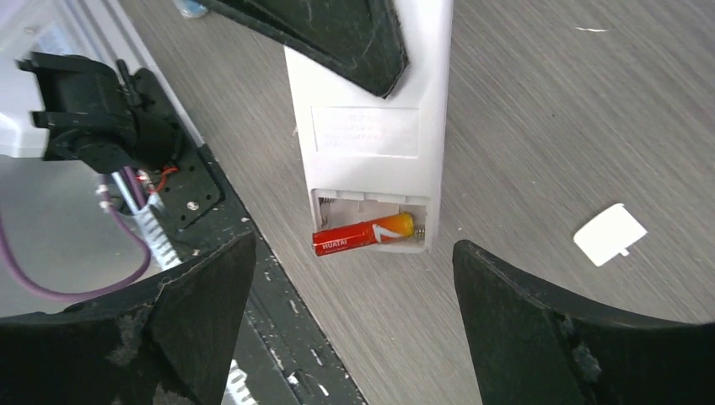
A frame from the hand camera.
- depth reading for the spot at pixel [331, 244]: 15.2 cm.
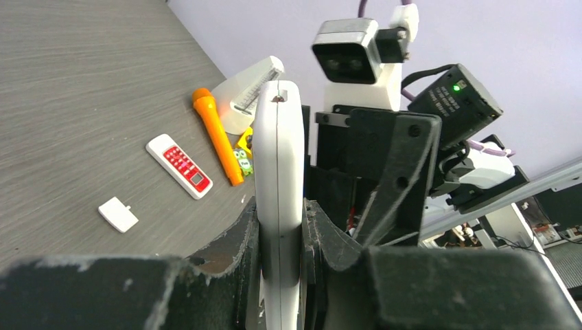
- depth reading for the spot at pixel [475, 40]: 68.2 cm.
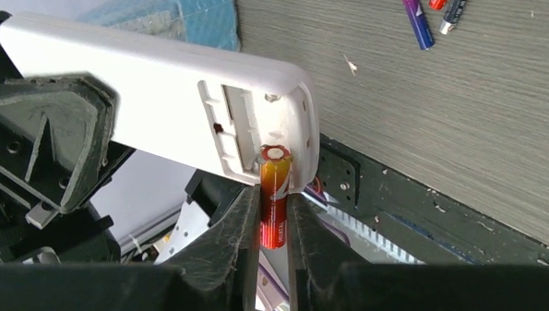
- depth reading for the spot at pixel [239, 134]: 14.1 cm.
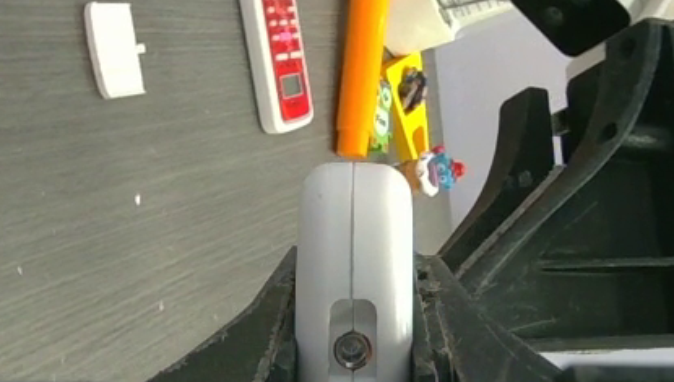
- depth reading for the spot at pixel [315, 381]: 9.6 cm.
